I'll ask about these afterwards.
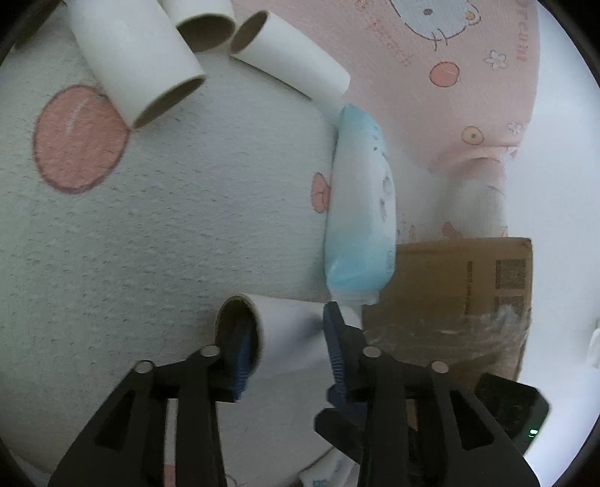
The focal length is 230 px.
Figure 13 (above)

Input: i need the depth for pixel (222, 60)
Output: 4.4 in.
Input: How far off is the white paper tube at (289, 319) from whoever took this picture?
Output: 4.3 in.
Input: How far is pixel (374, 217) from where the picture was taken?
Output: 6.7 in.
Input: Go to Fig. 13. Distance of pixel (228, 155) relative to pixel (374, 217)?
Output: 4.5 in.
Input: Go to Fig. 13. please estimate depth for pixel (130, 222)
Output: 3.3 in.
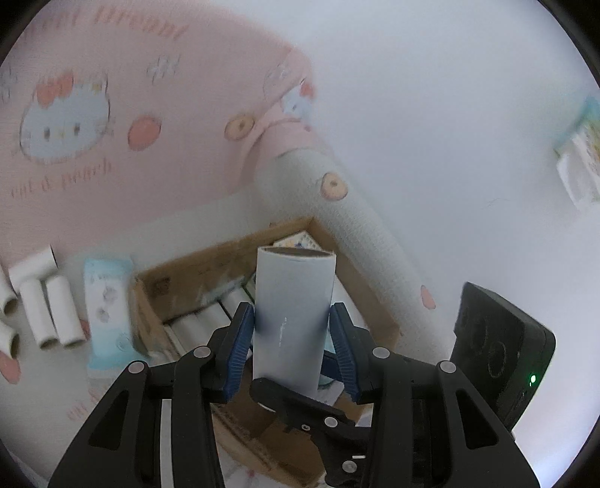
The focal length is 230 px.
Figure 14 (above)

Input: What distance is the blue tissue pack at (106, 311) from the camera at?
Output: 9.1 in.
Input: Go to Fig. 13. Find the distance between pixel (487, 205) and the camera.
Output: 14.6 in.
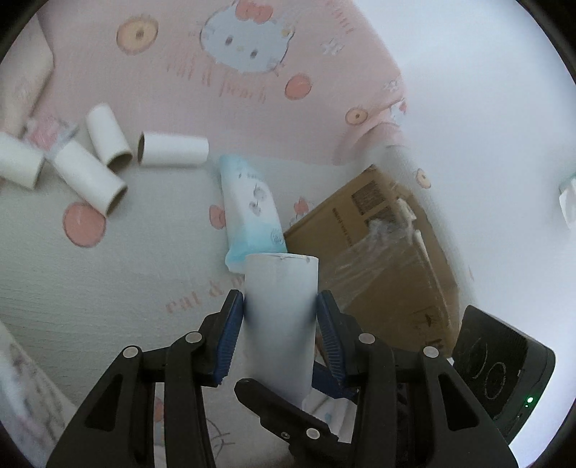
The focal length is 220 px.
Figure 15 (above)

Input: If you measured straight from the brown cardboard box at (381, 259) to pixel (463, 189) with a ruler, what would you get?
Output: 20.4 in.
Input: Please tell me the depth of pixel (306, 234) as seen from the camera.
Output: 12.0 in.
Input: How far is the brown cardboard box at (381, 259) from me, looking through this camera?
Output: 8.9 in.
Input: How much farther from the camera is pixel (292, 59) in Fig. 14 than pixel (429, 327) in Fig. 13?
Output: 8.7 in.
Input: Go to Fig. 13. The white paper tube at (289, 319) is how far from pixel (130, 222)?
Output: 3.5 in.
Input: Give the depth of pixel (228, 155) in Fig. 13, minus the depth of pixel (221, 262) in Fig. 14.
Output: -5.3 in.
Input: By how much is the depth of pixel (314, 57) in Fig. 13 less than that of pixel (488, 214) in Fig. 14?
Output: 9.9 in.
